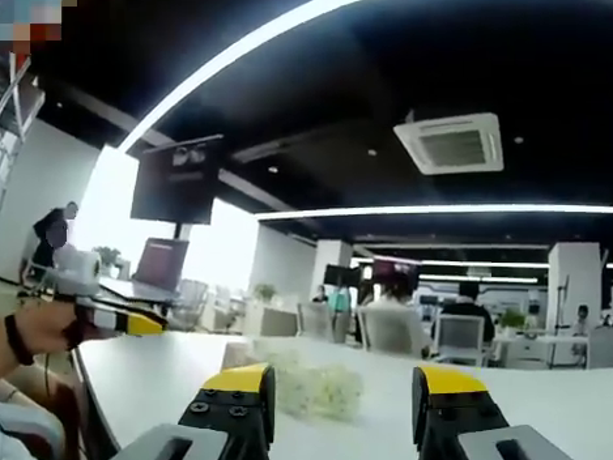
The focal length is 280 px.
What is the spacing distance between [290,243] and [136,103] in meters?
4.207

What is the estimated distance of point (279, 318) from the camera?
12.260 ft

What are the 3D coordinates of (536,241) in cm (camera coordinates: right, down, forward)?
(414.1, 14.4, 375.9)

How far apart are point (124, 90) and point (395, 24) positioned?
3326 mm

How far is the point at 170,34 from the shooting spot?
1966 millimetres

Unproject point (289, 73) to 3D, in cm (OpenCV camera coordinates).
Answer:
(-20.0, -151.4, 238.7)

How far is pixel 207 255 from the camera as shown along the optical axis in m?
4.957

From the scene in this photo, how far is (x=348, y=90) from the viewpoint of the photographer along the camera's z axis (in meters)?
2.414

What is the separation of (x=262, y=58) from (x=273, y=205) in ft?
10.889

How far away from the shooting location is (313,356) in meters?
1.001

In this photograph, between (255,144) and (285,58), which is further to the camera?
(255,144)

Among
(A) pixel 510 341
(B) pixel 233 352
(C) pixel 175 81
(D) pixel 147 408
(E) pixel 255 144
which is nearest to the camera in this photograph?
(D) pixel 147 408

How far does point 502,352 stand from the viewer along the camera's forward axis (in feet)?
6.617

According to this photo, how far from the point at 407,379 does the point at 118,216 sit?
489.7cm

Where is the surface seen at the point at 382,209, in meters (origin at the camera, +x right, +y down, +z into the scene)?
(1.219, -0.336, 4.356)

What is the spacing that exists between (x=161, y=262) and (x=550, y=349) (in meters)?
3.847

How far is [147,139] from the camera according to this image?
3685mm

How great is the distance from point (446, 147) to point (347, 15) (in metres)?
1.569

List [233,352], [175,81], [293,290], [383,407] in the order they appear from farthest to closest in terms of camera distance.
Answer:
[293,290], [175,81], [233,352], [383,407]

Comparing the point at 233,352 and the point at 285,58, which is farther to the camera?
the point at 285,58

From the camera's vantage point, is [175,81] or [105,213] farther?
[105,213]

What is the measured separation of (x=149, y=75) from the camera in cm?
251.7

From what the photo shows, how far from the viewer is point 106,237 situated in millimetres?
3820
